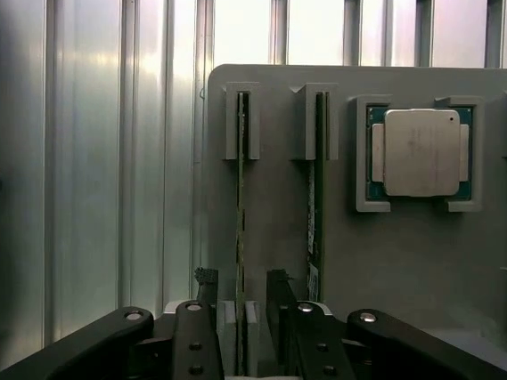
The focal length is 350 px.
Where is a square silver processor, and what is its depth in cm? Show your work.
Pixel: (421, 150)
Endpoints: (422, 109), (422, 196)
Size in pixels = 196 − 109 = 87 px
Real size ≈ 4.3 cm
Distance from the camera = focal length × real size ÷ size in pixels = 350 × 4.3 ÷ 87 = 17.3 cm
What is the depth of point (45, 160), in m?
0.187
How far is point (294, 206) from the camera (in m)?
0.183
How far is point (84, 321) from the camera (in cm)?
19.0
